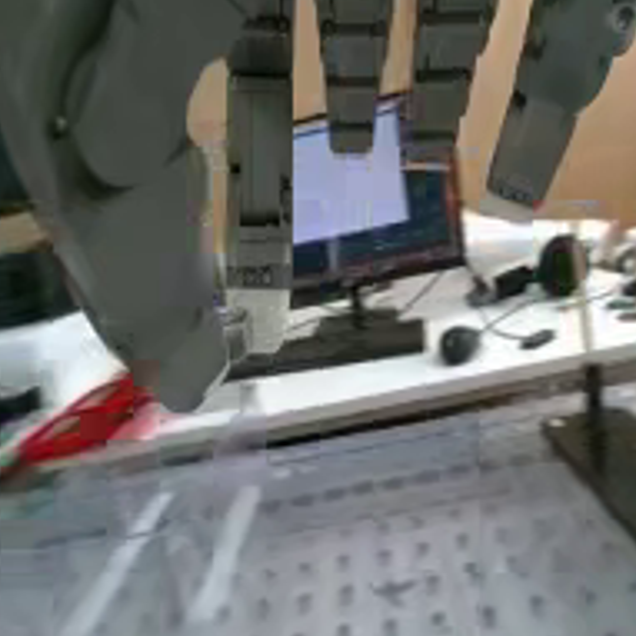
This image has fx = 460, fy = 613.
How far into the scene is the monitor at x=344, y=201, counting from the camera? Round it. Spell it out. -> forty-one inches
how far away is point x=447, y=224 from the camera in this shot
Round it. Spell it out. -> thirty-nine inches
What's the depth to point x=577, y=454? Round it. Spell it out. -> twelve inches
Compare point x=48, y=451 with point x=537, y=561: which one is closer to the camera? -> point x=537, y=561
